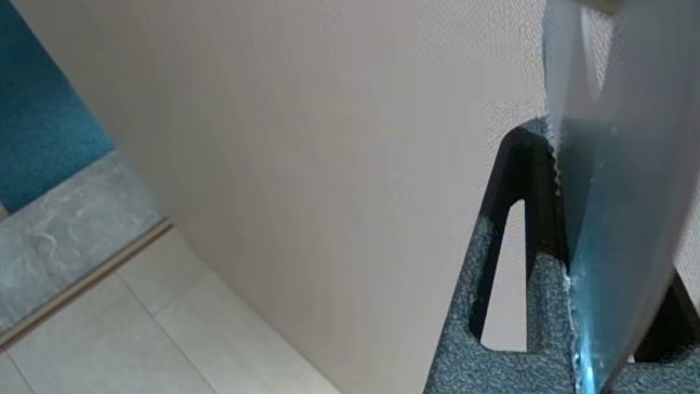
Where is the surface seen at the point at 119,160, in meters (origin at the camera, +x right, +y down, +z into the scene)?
(-0.443, -0.074, 1.498)

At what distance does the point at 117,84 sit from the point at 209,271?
0.63 m

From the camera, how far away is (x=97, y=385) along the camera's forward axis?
122.0 centimetres

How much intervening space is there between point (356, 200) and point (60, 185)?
48.67 inches

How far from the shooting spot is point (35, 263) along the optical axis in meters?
1.39

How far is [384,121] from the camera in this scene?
0.951ft

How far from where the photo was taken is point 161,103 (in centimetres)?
61.0

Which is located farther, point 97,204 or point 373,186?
point 97,204

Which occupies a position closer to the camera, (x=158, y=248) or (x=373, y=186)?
(x=373, y=186)

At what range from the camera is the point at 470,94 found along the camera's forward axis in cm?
22.3

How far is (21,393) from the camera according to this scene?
124.4 centimetres

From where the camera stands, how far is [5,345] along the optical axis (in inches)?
51.31

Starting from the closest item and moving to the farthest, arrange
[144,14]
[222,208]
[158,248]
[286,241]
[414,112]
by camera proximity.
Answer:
1. [414,112]
2. [144,14]
3. [286,241]
4. [222,208]
5. [158,248]

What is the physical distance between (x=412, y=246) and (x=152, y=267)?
1041 mm

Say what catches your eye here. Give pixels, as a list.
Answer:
- card (647, 147)

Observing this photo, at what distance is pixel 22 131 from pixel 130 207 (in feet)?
1.28

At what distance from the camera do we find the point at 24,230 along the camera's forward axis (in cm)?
144.0

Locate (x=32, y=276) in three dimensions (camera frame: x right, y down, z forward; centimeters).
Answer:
(-54.7, 13.9, 137.2)
